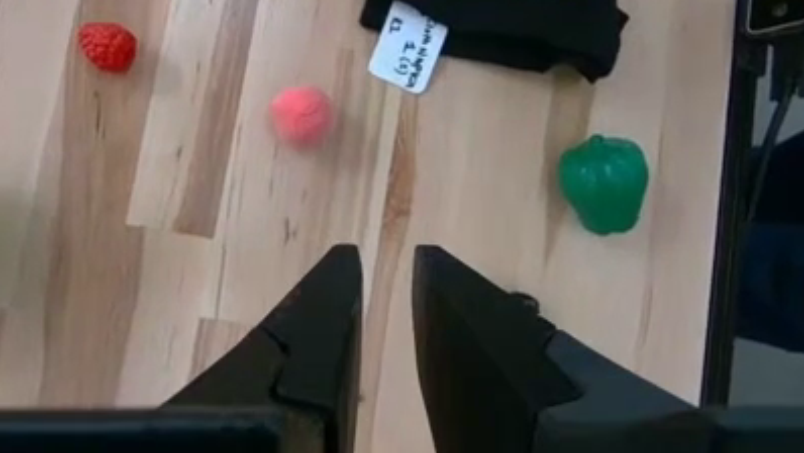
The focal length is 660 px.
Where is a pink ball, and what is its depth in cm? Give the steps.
Pixel: (299, 106)
Endpoints: (271, 117), (332, 117)
Apparent size = 332 - 271 = 61 px
Real size ≈ 3.1 cm
Depth = focal length × real size / apparent size = 660 × 3.1 / 61 = 33.5 cm
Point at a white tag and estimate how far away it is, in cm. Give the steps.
Pixel: (407, 51)
Endpoints: (393, 84), (421, 15)
Apparent size = √((421 - 393)² + (84 - 15)²) = 74 px
Real size ≈ 4.2 cm
Depth = focal length × real size / apparent size = 660 × 4.2 / 74 = 37.5 cm
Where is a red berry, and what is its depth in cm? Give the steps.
Pixel: (106, 41)
Endpoints: (81, 47), (136, 47)
Apparent size = 136 - 81 = 55 px
Real size ≈ 2.5 cm
Depth = focal length × real size / apparent size = 660 × 2.5 / 55 = 30.0 cm
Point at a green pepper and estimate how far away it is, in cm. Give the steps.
Pixel: (600, 166)
Endpoints: (603, 136), (603, 233)
Apparent size = 233 - 136 = 97 px
Real size ≈ 5.5 cm
Depth = focal length × real size / apparent size = 660 × 5.5 / 97 = 37.4 cm
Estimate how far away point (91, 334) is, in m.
0.317
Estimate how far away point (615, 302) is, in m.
0.402
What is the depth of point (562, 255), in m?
0.393
